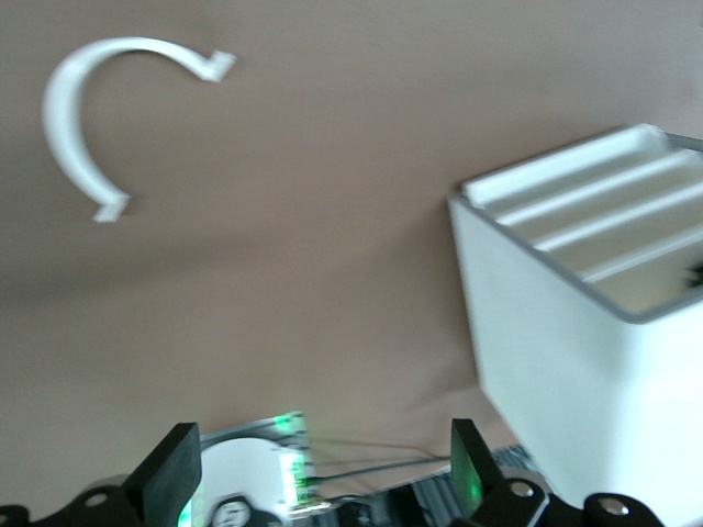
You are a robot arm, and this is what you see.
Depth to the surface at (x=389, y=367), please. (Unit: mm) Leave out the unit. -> 637
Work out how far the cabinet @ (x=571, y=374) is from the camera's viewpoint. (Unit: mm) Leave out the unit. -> 389
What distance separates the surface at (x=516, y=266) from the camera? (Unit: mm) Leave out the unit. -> 411
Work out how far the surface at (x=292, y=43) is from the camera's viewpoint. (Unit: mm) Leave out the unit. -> 400
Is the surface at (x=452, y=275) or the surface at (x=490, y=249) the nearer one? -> surface at (x=490, y=249)
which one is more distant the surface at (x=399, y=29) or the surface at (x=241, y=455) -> surface at (x=241, y=455)
